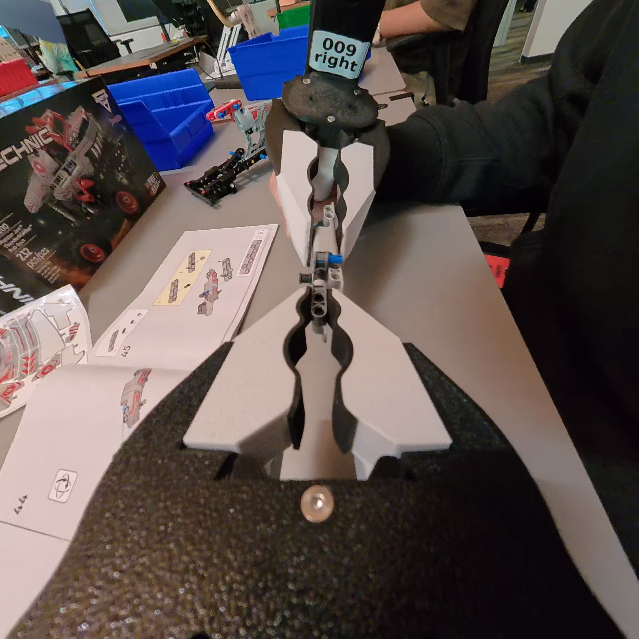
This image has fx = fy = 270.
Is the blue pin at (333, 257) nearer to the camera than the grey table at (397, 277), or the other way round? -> The blue pin.
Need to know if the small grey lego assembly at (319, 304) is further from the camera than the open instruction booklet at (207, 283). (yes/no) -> No.
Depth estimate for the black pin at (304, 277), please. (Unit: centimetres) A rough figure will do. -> ~15 centimetres.
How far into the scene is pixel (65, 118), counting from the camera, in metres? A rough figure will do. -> ~0.29 metres.
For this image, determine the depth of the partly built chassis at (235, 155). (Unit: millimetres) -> ~390 millimetres.
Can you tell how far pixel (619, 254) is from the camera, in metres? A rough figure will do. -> ~0.16 metres.
